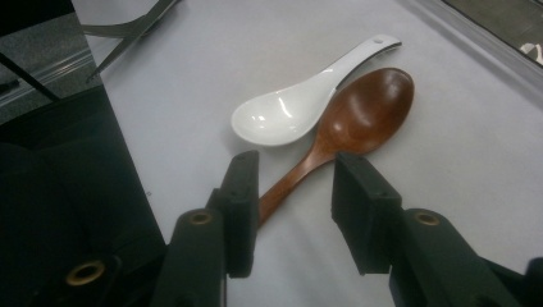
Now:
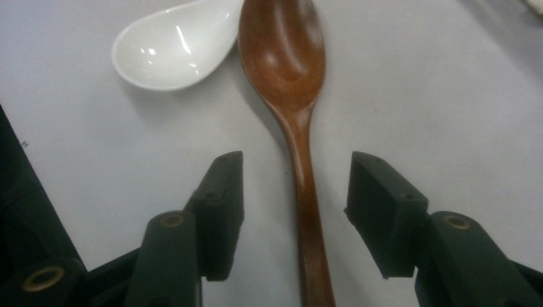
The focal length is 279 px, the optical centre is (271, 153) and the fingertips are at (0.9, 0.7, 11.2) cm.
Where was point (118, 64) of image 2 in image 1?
[235, 125]
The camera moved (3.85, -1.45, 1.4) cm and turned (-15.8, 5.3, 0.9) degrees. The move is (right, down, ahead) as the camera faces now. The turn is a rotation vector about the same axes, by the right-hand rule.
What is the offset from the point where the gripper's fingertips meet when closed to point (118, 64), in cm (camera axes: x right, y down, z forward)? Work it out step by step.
In image 1: (235, 125)
Lens distortion: small
Corrected for the turn = (235, 125) rotated by (15.8, -5.3, -0.9) degrees = (204, 42)
Parallax in x = 204 − 118 = 86 px
Pixels from centre = 204 − 271 = -67 px
Depth = (focal length × move right − pixels from centre × move ahead) ÷ parallax = (279 × 3.85 − (-67) × 1.4) ÷ 86 = (1074.15 − (-93.8)) ÷ 86 = 1167.95 ÷ 86 = 13.6 cm
Right of the camera = (x − centre x) × depth ÷ focal length = (118 − 271) × 13.6 ÷ 279 = -7.5 cm
Down from the camera = (y − centre y) × depth ÷ focal length = (64 − 153) × 13.6 ÷ 279 = -4.3 cm
Offset = (right, down, depth) − fingertips = (-7.5, -4.3, 13.6) − (0.9, 0.7, 11.2) = (-8.4, -5.0, 2.4) cm
Would the fingertips close on that exact spot? no
